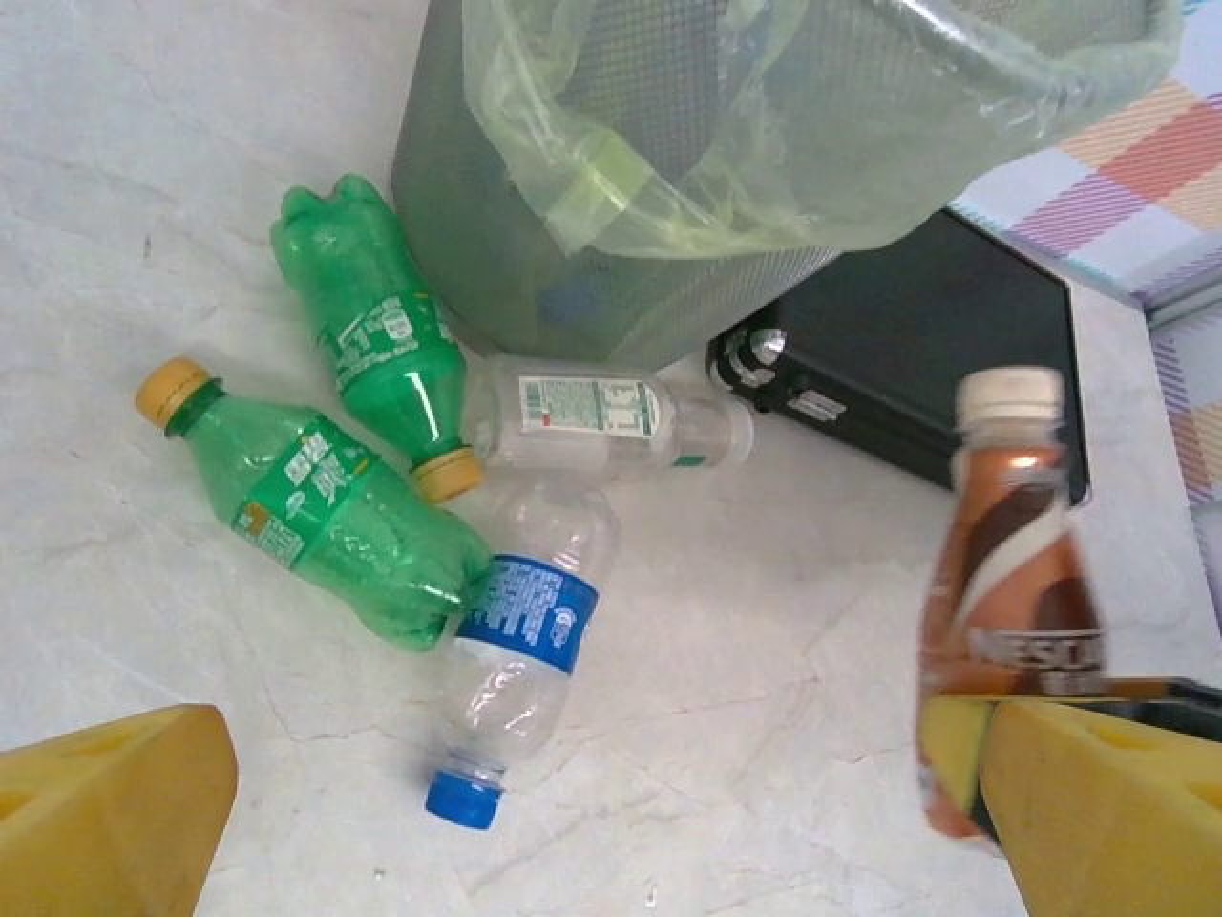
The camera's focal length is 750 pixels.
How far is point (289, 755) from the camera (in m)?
0.321
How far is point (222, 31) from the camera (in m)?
0.412
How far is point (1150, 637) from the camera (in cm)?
62.5
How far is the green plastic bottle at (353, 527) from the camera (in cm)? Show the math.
Real span ≈ 16.0 cm
Edge pixels: (149, 378), (465, 609)
Span in the image = √((465 - 149)² + (609 - 378)²) = 391 px
Depth = focal length × real span / span in the image = 750 × 16.0 / 391 = 30.7 cm
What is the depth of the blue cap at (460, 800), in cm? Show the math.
Real span ≈ 2.9 cm
Edge pixels: (430, 791), (496, 812)
Span in the image = √((496 - 430)² + (812 - 791)²) = 69 px
Depth = focal length × real span / span in the image = 750 × 2.9 / 69 = 31.5 cm
